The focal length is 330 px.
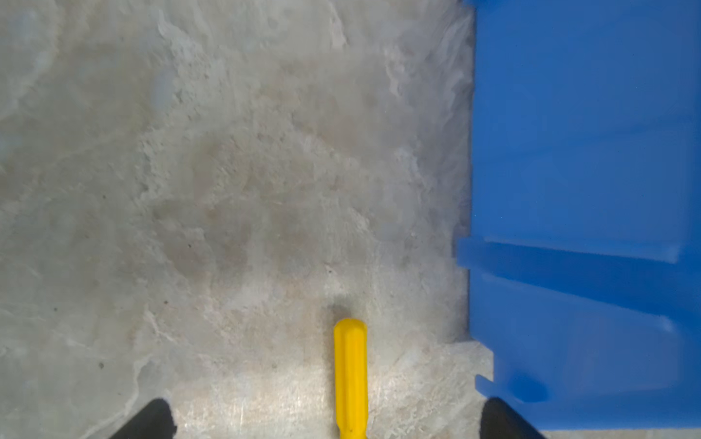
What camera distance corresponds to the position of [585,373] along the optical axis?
0.397 ft

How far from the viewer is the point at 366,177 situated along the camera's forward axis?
0.569 ft

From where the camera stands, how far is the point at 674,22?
97 mm

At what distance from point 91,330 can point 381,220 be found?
0.470 feet

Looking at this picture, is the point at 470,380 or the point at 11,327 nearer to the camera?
the point at 11,327

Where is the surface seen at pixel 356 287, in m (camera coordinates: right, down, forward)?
(0.002, 0.034, 0.174)

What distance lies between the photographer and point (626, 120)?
0.11 meters

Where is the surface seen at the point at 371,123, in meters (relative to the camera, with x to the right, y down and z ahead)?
(0.010, -0.047, 0.174)

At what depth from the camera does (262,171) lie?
0.16 metres

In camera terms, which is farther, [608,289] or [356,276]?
[356,276]

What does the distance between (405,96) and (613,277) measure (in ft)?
0.39

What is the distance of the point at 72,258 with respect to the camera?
132 millimetres

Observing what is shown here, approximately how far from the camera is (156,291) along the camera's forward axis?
0.470 ft

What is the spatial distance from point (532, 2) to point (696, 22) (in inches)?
2.79

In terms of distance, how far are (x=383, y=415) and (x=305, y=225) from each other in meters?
0.11

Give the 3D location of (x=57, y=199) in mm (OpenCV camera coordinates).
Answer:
(-124, -8, 130)

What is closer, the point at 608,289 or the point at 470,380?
the point at 608,289

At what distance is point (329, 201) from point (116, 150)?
0.321 feet

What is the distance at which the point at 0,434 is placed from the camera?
126 mm

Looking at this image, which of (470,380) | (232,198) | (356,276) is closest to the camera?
(232,198)

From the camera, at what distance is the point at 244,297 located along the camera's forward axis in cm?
15.6

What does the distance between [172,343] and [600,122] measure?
190mm

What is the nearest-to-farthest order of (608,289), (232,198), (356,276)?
(608,289)
(232,198)
(356,276)
